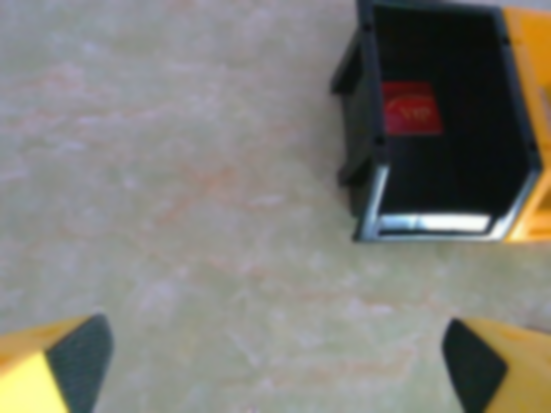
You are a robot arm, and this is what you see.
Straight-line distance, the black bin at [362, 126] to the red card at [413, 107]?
~0.101 m
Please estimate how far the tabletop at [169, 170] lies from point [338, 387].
Estimated: 0.208 m.
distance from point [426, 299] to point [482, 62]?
roughly 0.194 m
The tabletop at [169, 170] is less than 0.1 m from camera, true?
Nope
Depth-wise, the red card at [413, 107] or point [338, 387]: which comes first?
Point [338, 387] is closer to the camera.
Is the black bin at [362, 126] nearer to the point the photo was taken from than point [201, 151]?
Yep
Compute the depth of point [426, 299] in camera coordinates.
0.277 m, roughly.
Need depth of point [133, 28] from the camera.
Somewhere near 0.310 m.
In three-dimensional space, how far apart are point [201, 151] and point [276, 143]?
Best guess: 0.063 m.
